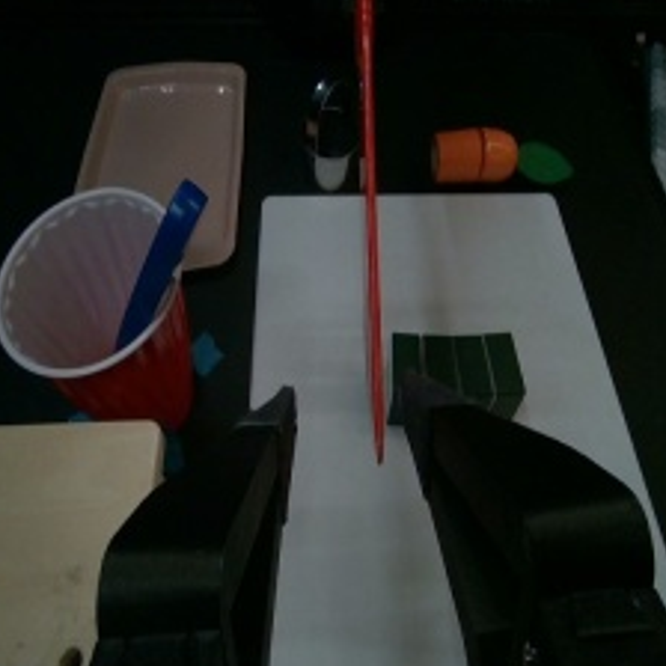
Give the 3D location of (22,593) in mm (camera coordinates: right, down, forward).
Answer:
(-128, 81, 190)

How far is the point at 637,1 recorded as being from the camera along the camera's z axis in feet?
1.988

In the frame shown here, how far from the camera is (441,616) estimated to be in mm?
290

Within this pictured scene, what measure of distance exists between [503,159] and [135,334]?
1.163ft

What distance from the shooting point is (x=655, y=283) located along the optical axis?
1.355 ft

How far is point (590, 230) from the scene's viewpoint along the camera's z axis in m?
0.440

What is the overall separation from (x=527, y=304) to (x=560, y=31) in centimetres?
36.5

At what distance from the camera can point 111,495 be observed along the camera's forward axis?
209 mm

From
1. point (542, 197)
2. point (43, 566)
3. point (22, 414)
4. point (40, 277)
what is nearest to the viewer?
point (43, 566)

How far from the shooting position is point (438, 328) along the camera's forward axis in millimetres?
386

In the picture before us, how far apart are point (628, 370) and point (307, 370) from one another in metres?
0.266

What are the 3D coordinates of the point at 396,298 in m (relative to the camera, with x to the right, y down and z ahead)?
(0.056, -0.022, 0.399)

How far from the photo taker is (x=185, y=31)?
0.574 meters

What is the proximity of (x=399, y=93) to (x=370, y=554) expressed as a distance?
392 millimetres

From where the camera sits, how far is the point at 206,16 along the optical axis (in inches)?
22.83

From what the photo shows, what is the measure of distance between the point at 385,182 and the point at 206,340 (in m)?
0.215

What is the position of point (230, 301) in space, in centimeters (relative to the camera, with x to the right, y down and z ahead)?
(-8.8, -2.0, 39.7)

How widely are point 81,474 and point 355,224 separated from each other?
0.289 metres

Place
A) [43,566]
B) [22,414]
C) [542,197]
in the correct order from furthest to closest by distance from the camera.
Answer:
1. [542,197]
2. [22,414]
3. [43,566]

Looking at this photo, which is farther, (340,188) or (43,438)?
(340,188)

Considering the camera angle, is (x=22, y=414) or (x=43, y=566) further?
(x=22, y=414)

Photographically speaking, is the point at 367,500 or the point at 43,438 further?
the point at 367,500

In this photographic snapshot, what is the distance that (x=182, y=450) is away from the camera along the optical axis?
34.1cm
